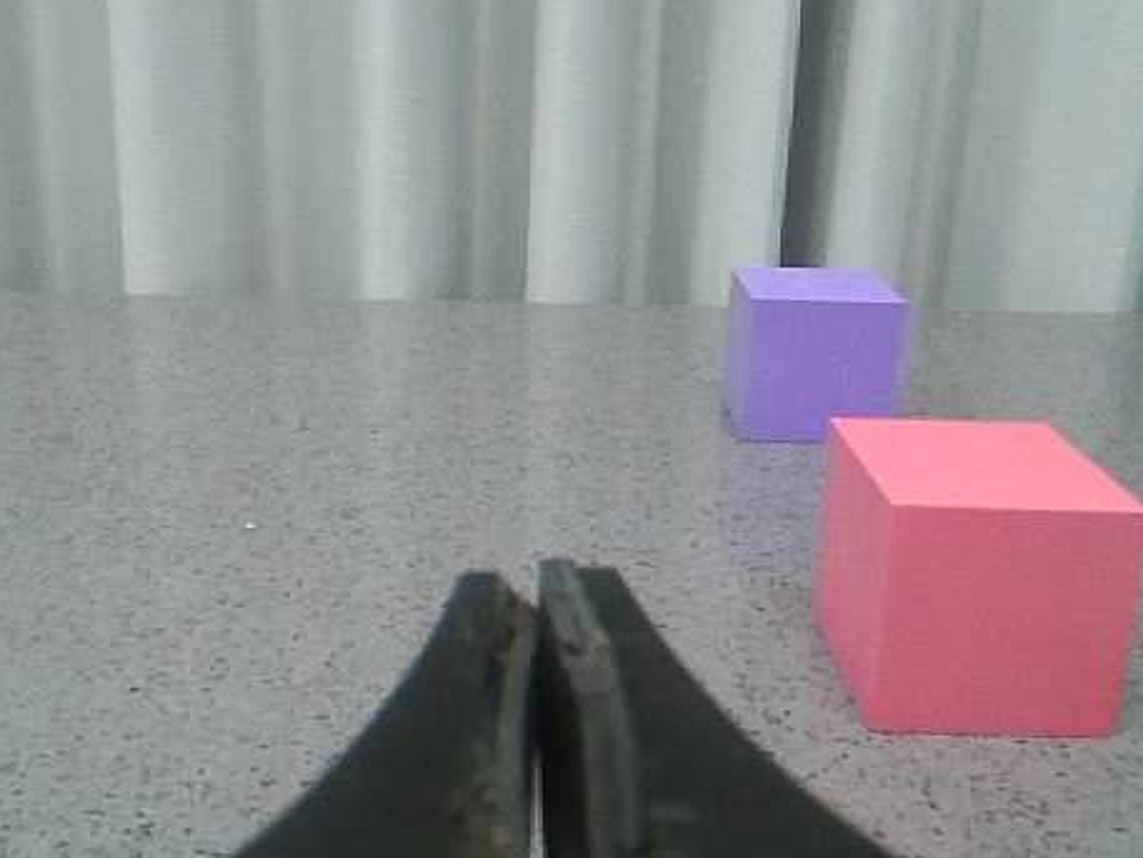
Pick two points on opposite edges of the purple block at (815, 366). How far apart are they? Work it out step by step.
True span ≈ 7.2 cm
Endpoints: (812, 441), (819, 269)
Apparent span = √((819 - 812)² + (441 - 269)²) = 172 px
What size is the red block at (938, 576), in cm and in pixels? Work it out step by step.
True span ≈ 7.8 cm
Endpoints: (822, 572), (1139, 583)
Apparent span = √((1139 - 822)² + (583 - 572)²) = 317 px
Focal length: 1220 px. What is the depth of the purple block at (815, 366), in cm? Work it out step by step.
Depth = focal length · true span / apparent span = 1220 · 7.2 / 172 = 51.1 cm
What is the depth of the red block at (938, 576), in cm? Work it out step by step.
Depth = focal length · true span / apparent span = 1220 · 7.8 / 317 = 30.0 cm
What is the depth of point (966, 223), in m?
0.725
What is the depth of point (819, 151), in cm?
70.5
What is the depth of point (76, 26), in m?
0.673
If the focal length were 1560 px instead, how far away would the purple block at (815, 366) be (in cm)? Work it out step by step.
Depth = focal length · true span / apparent span = 1560 · 7.2 / 172 = 65.3 cm
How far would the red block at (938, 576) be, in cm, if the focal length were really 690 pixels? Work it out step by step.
Depth = focal length · true span / apparent span = 690 · 7.8 / 317 = 17.0 cm
